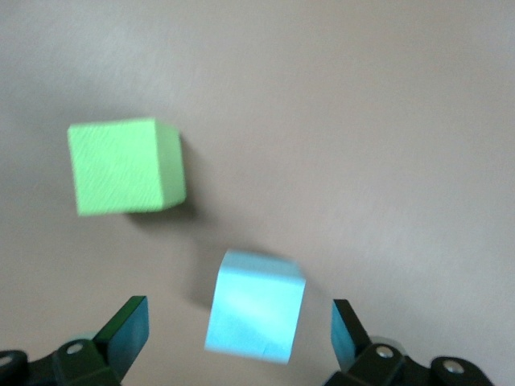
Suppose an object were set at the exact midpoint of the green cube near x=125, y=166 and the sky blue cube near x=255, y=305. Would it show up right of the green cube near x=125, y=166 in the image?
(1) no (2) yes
(2) yes
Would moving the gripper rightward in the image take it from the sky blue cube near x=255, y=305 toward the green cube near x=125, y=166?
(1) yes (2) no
(2) no
